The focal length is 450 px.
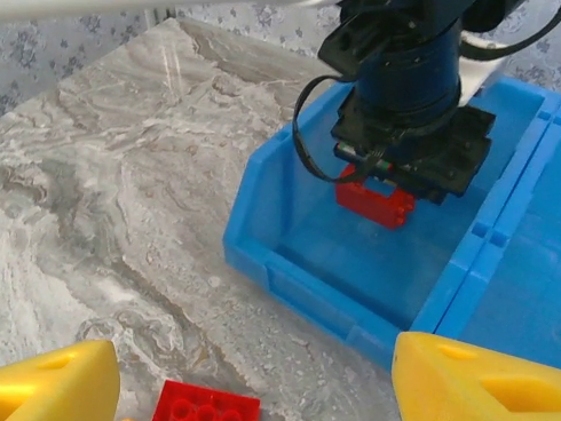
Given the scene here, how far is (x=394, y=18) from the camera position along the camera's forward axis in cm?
19.1

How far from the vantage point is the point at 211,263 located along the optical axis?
0.38m

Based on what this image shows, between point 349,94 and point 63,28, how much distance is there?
1.547 ft

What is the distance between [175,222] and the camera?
409 mm

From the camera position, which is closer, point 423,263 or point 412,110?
point 412,110

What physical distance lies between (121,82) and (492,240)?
0.47 m

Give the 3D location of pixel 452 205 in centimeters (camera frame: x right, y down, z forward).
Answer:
(15.8, -0.5, 42.2)

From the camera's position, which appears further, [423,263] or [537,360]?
[423,263]

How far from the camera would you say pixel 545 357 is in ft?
1.09

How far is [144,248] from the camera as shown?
1.274 ft

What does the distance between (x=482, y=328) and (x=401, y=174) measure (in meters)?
0.14

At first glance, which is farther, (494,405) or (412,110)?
(412,110)

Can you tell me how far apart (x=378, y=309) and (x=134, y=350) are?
0.611 ft

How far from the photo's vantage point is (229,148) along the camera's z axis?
0.48 metres

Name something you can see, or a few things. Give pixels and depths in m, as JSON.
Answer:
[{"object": "red brick", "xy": [206, 416], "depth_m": 0.283}]

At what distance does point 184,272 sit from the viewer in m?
0.37

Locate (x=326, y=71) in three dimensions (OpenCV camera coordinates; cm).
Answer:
(6.0, -18.1, 57.8)

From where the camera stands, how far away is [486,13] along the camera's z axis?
0.742 ft
